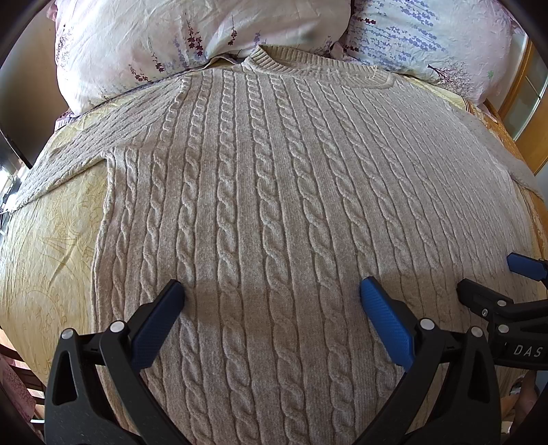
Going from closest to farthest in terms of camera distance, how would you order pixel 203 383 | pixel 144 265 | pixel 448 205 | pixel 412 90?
pixel 203 383 → pixel 144 265 → pixel 448 205 → pixel 412 90

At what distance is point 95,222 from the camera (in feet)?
0.42

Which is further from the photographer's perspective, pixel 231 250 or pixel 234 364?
pixel 231 250

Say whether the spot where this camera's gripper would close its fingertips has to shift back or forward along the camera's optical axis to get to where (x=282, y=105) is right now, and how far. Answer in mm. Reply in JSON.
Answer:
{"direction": "forward", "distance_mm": 50}

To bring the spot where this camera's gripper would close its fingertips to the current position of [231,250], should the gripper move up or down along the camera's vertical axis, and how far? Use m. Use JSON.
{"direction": "up", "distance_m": 0.020}

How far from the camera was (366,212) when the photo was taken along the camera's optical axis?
0.13 metres

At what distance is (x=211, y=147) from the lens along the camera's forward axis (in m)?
0.15

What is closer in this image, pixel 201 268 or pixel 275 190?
pixel 201 268

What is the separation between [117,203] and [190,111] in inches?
4.55

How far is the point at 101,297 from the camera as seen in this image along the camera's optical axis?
94 mm

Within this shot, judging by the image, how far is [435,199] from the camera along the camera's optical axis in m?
0.13

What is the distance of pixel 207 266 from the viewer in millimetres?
110

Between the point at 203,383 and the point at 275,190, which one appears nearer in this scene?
the point at 203,383

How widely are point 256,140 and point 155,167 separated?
0.08 metres

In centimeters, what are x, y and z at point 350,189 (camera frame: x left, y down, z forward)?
(-5.2, -2.3, 13.4)

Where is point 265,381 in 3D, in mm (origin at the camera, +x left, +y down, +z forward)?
(4, 78, 82)

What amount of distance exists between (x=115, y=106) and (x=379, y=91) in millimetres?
385

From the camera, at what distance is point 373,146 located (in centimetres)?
15.5

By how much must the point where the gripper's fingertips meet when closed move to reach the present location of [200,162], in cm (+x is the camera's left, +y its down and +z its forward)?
(5.3, -8.0, 1.4)

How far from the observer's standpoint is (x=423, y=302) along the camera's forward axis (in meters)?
0.10

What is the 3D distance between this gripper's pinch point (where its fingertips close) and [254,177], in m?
0.07

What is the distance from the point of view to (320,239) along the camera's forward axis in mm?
117

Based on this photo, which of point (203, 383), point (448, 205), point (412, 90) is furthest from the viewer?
point (412, 90)

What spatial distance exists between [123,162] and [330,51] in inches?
13.39

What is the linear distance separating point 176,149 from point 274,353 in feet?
0.52

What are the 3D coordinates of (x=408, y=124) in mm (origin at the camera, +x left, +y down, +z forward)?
(-149, -109, 177)

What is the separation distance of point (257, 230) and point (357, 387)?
0.11 m
